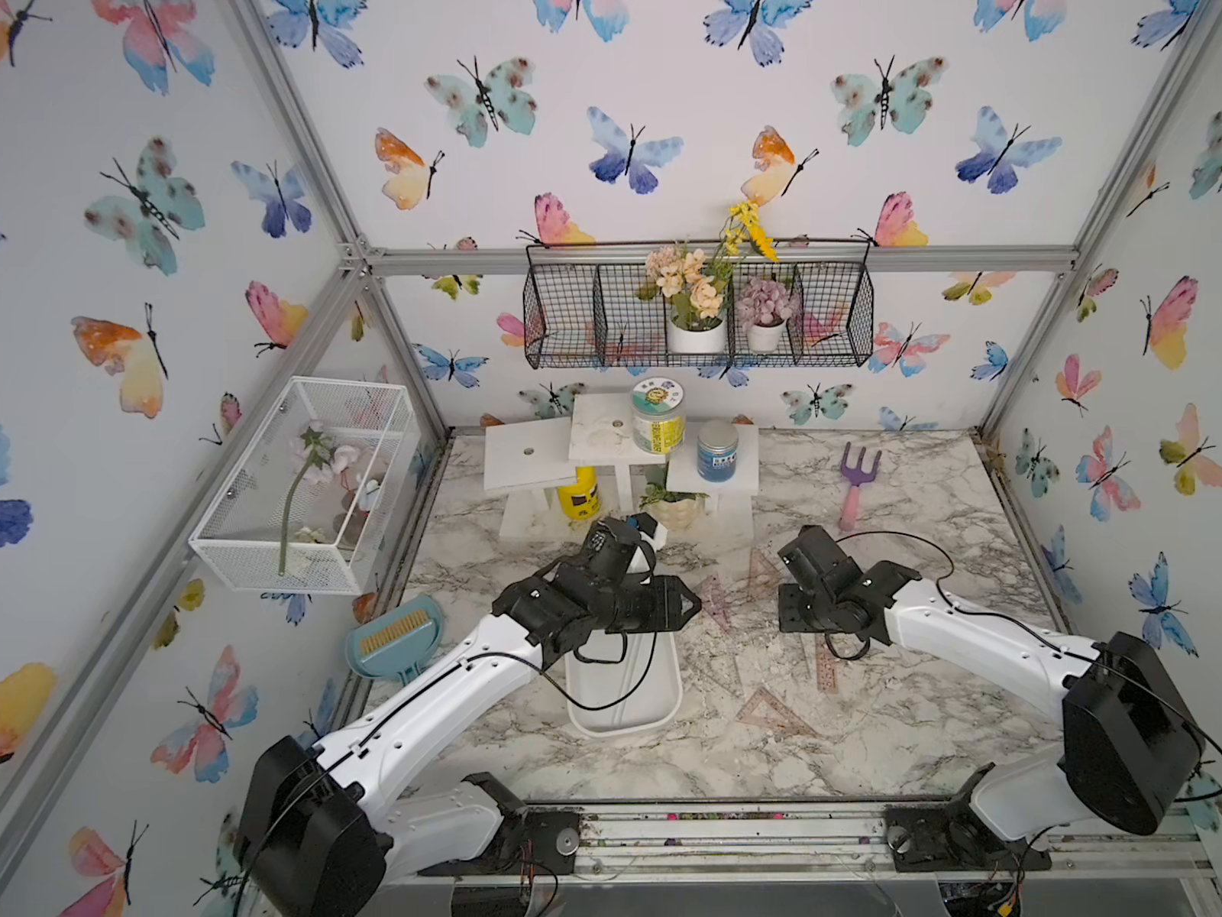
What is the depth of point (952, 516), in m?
1.097
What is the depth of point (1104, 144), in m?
0.841
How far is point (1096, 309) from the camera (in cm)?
94.9
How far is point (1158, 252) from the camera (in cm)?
93.8
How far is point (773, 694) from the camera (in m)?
0.883
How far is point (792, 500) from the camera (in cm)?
111.9
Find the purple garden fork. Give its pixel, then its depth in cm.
(858, 475), 116.1 cm
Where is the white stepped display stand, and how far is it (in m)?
(524, 462), 0.976 m
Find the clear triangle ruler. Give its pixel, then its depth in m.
(725, 669), 0.909 m
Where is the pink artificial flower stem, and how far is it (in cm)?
(309, 445), 75.5 cm
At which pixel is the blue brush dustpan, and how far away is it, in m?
(389, 646), 0.920 m
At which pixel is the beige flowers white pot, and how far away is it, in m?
(693, 283), 0.821 m
